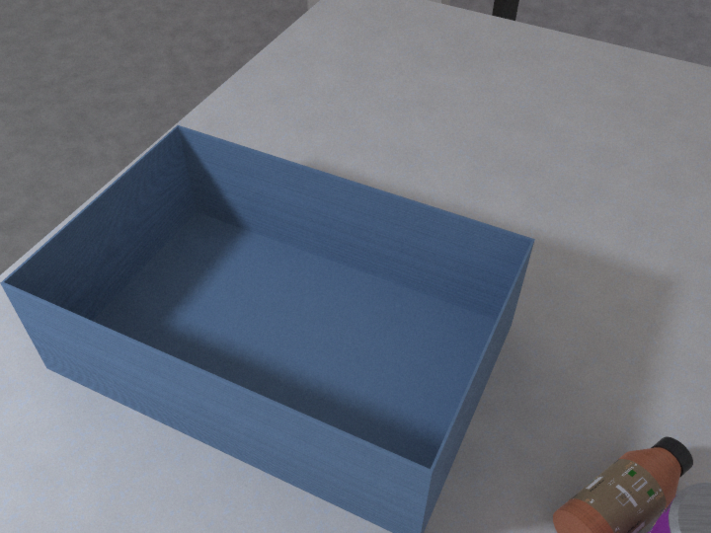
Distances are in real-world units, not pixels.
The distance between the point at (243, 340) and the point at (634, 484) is 36.0 centimeters.
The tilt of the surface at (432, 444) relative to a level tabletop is 0°.
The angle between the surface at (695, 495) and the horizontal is 1°.
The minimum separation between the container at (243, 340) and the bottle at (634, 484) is 8.5 centimeters.
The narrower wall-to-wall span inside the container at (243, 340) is 23.6 centimeters.
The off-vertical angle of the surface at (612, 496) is 83°.
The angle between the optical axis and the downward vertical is 43°.
